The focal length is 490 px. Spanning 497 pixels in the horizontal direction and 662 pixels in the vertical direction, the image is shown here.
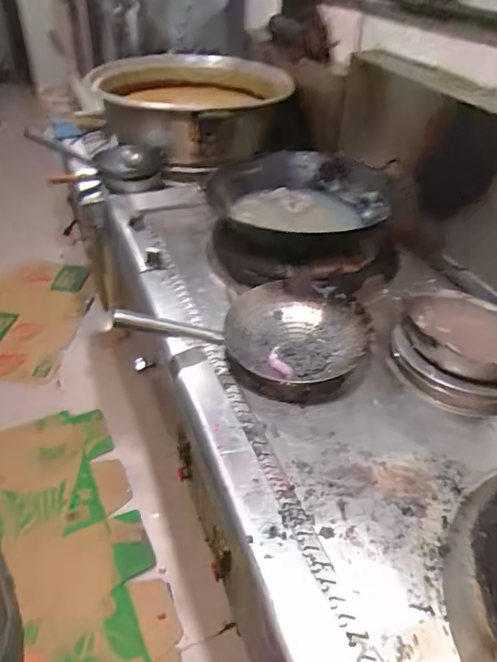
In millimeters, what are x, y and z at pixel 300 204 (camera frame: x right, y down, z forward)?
(134, -328, 1277)

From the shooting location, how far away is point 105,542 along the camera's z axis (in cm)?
152.9

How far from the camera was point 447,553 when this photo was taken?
74.1cm

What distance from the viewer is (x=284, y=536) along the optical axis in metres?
0.708

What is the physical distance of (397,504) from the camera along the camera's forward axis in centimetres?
80.3

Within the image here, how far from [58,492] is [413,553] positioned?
1.242m

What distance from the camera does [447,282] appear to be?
1242 millimetres

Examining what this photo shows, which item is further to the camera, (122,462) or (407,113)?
(122,462)

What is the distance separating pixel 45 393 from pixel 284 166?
128.4 cm

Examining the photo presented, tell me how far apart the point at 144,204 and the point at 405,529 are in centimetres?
106.1

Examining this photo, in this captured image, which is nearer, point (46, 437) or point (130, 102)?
point (130, 102)

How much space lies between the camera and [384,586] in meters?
0.705

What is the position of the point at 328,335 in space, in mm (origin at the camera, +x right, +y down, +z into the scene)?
(168, 10, 1040)

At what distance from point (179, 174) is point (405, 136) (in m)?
0.661

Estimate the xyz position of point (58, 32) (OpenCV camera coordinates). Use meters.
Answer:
(-0.664, -1.046, 1.727)

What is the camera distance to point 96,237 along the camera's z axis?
1.554m

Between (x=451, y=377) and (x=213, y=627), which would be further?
(x=213, y=627)

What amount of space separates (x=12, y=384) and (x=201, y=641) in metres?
1.184

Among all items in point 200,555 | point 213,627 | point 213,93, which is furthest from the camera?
point 213,93

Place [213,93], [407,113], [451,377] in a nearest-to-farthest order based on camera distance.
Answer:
[451,377] → [407,113] → [213,93]

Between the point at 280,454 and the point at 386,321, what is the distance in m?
0.427

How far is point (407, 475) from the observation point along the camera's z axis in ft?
2.774

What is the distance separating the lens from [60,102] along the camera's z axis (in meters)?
2.078
